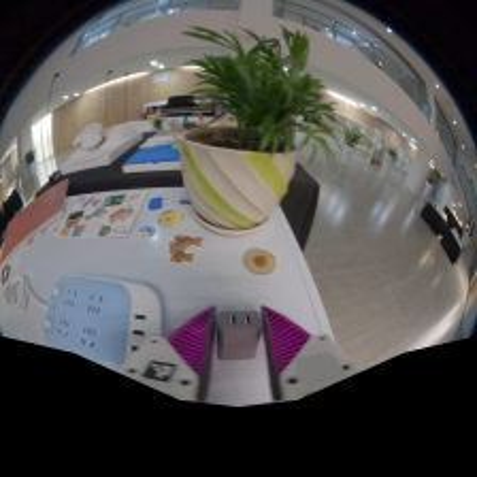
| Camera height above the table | 0.212 m |
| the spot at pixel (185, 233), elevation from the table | 0.000 m |
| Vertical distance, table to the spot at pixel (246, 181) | 0.114 m |
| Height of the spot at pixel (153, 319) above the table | 0.022 m |
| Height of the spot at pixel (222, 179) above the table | 0.112 m |
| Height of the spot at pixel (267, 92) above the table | 0.226 m |
